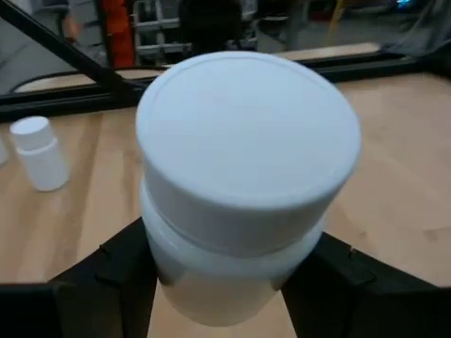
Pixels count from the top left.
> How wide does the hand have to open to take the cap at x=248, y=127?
40 millimetres
